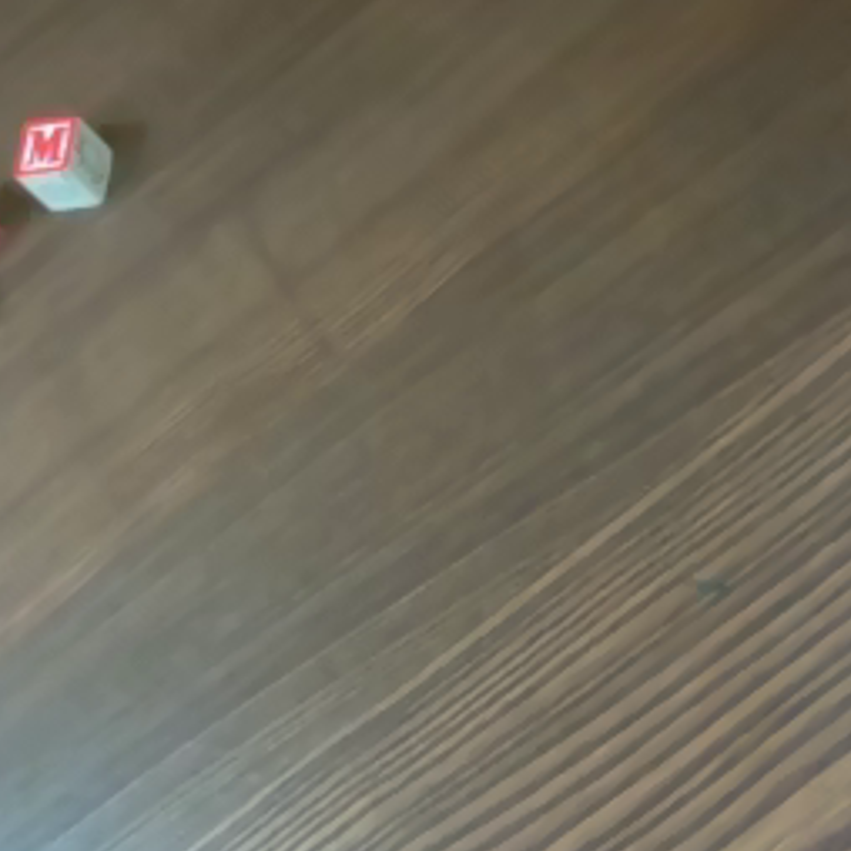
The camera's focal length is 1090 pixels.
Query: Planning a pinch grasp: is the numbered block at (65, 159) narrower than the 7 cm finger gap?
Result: yes
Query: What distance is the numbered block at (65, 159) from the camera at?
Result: 49.4 cm
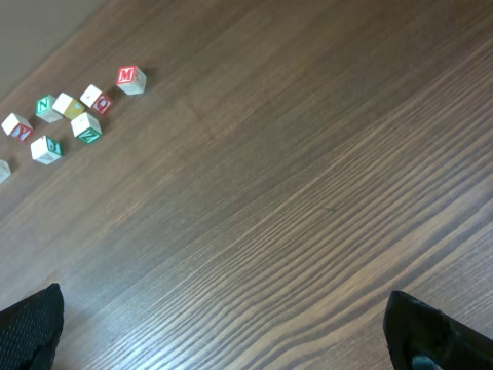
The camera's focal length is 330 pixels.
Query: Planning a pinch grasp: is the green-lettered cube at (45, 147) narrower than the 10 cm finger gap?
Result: yes
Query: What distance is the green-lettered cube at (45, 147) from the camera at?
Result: 51.3 cm
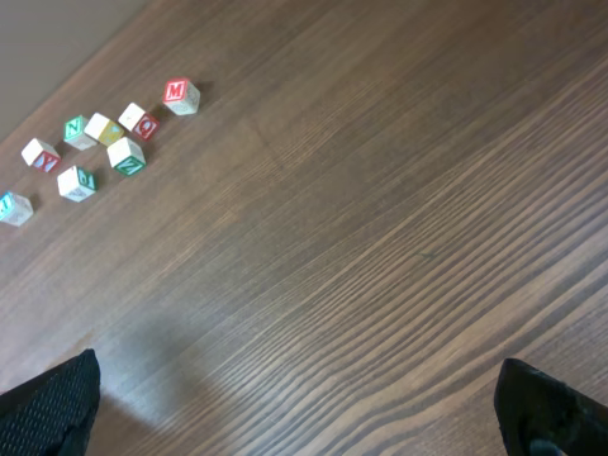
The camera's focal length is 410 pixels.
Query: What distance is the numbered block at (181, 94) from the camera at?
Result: 48.4 cm
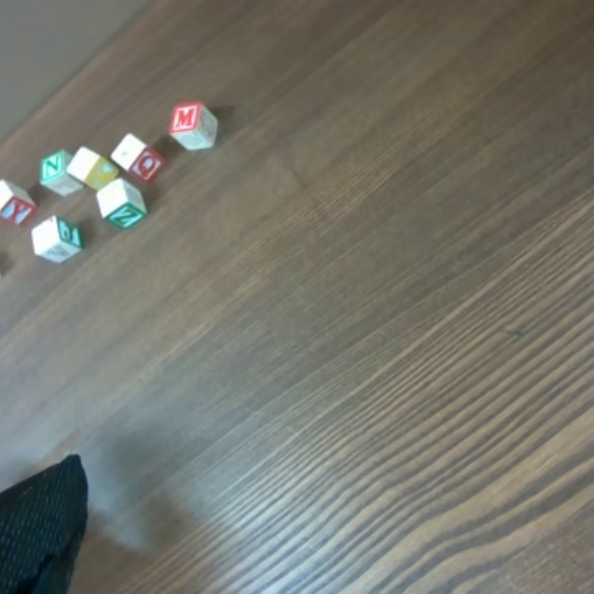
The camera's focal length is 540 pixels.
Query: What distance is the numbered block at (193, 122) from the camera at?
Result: 48.4 cm
